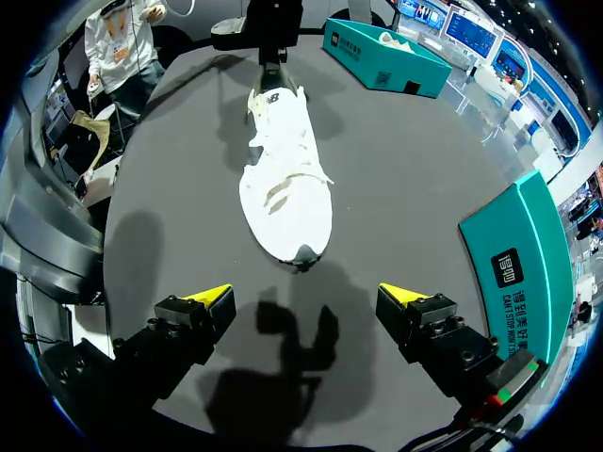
Q1. Which one's further back, the tongue at pixel (278,131) or the point at (382,90)? Answer in a sentence.
A1. The point at (382,90) is more distant.

Q2. What's the spatial distance between the point at (209,183) and the tongue at pixel (278,131), in inches? Tell me briefly.
A2. Looks like 5.6 in.

Q3. Can you tell me which is farther away, the point at (405,107) or the point at (357,235)? Answer in a sentence.
A3. The more distant is the point at (405,107).

